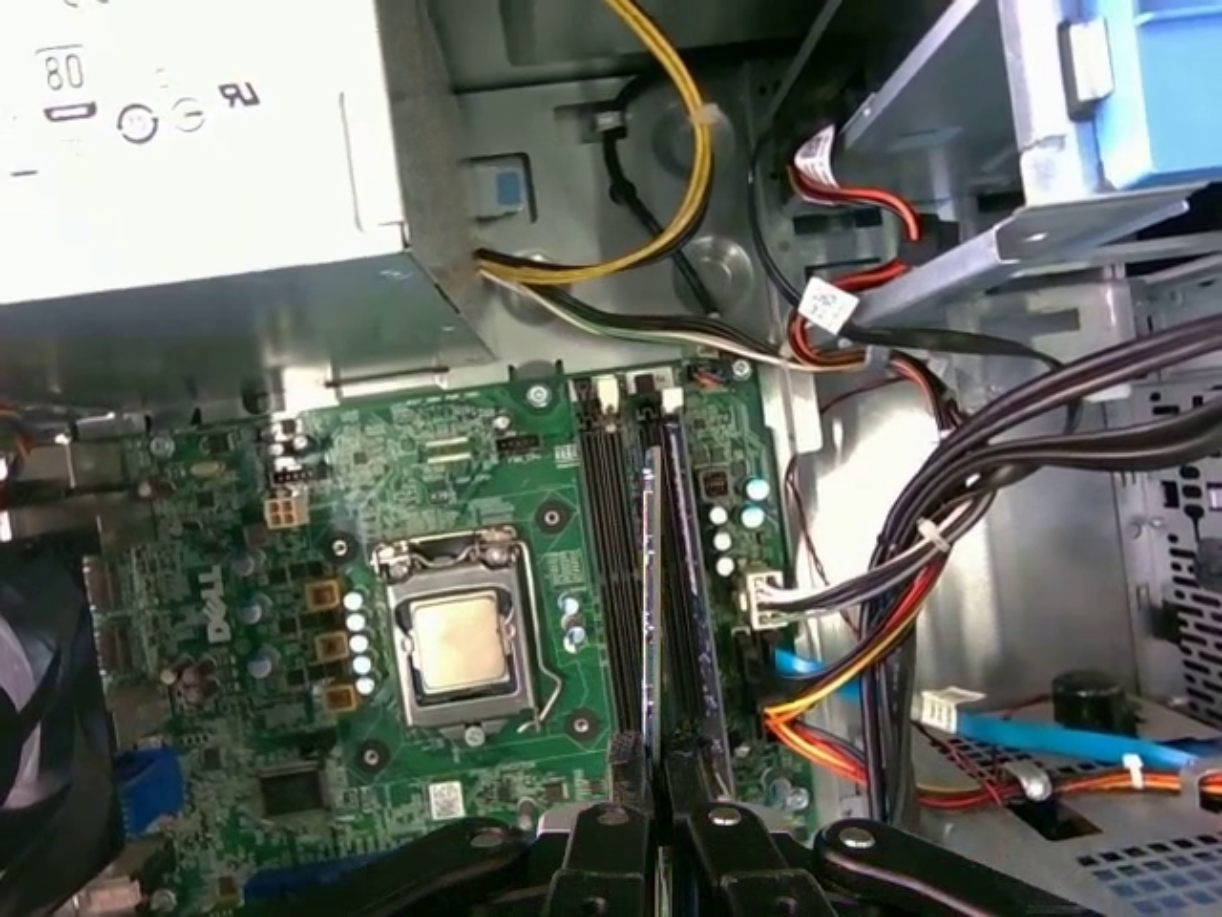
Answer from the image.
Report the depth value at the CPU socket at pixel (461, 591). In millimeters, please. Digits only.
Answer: 264
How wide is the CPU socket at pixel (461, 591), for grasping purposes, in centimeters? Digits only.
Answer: 4.9
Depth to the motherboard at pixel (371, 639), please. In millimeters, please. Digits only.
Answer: 266
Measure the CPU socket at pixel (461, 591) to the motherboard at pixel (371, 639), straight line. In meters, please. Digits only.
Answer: 0.037
